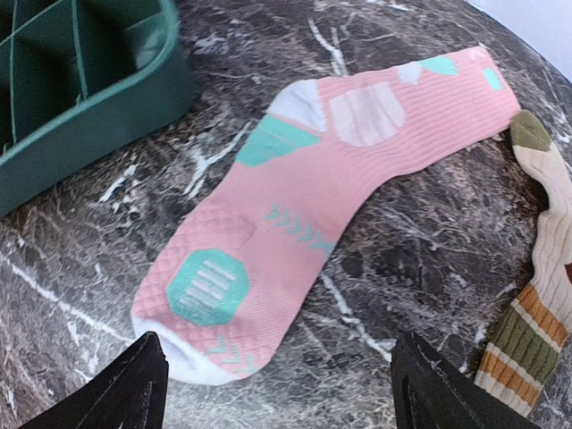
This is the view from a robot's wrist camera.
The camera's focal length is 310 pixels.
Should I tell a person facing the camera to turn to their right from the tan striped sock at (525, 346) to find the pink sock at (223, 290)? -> yes
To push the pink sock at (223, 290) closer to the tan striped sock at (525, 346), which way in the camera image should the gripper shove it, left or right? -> right
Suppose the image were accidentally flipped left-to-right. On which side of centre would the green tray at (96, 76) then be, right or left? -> right
